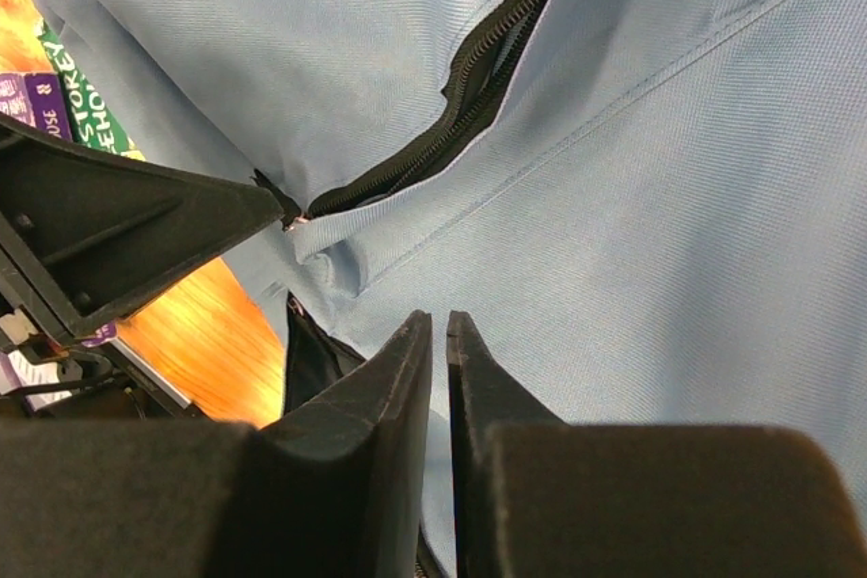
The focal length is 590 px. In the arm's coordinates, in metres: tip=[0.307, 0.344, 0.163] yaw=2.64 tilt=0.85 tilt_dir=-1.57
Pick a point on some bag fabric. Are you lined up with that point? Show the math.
Bag fabric: at (774, 197)
Spot straight below the gripper: (557, 270)
Gap right in the image ≈ 0.073 m
Gap up in the image ≈ 0.031 m
Image right, in the arm's axes = (cos(yaw), sin(yaw)) = (cos(2.64), sin(2.64)) = (-0.877, 0.481)
Image up, in the arm's axes = (-sin(yaw), cos(yaw)) = (-0.481, -0.877)
Move = gap right × image right + gap up × image up = 0.073 × (-0.877, 0.481) + 0.031 × (-0.481, -0.877) = (-0.079, 0.008) m
Target = tip + move = (0.307, 0.344) + (-0.079, 0.008) = (0.228, 0.352) m
Length of the move = √((-0.079)² + 0.008²) = 0.079 m
Lined up (within 0.02 m)? 0.079 ≥ 0.02, so no
